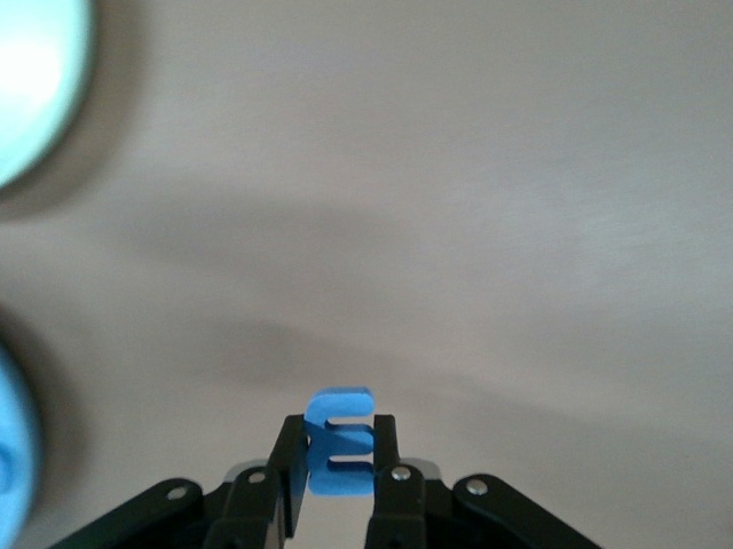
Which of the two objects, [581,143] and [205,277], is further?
[205,277]

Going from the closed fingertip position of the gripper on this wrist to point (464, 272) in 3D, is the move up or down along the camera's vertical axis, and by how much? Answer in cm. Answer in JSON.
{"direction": "up", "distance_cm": 6.2}

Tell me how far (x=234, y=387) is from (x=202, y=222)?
0.315 feet

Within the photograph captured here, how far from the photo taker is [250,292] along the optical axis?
24.8cm

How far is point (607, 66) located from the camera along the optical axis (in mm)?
222

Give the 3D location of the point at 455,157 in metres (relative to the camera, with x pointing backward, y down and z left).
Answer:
(-0.232, -0.063, -0.045)

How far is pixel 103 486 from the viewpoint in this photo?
0.269 meters

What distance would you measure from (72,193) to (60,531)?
0.689 feet

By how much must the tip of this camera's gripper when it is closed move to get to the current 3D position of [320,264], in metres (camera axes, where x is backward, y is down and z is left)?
(-0.080, -0.066, 0.016)

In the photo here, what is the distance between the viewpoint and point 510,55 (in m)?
0.224

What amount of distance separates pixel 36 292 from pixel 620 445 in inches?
13.66

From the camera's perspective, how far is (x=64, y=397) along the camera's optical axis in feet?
0.865

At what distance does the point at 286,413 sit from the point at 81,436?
0.421ft

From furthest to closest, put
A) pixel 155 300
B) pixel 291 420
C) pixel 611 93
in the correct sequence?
pixel 155 300, pixel 611 93, pixel 291 420

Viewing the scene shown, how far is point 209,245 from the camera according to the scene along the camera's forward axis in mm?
246

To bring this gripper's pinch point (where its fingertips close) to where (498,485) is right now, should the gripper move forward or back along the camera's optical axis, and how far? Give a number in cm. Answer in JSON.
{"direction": "back", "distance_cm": 5.5}

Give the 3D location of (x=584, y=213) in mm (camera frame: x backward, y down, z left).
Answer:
(-232, -33, -113)

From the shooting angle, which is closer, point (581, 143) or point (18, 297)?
point (581, 143)

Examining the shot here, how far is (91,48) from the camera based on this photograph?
0.235 metres

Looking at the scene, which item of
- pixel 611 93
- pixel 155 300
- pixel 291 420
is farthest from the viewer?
pixel 155 300

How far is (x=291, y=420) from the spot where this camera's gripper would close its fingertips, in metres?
0.022

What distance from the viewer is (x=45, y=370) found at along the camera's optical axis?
26.2 centimetres

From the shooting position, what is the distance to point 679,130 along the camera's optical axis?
224mm

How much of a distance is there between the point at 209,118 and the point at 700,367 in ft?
0.981

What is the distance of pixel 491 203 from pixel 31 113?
0.831 feet

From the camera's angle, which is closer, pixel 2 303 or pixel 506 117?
pixel 506 117

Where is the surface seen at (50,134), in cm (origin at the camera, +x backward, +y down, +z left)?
(-24.1, -7.8, 17.5)
